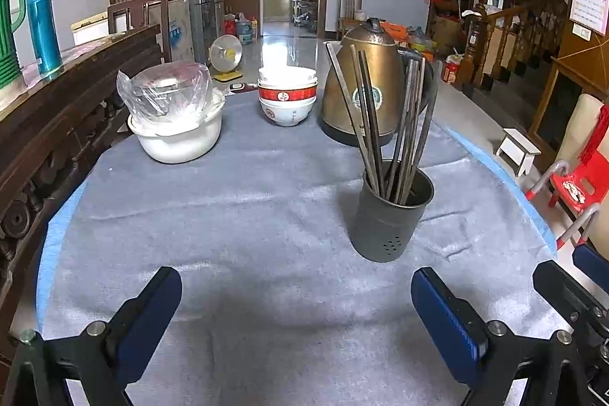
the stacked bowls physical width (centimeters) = 10.8
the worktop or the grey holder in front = grey holder
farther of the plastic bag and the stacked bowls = stacked bowls
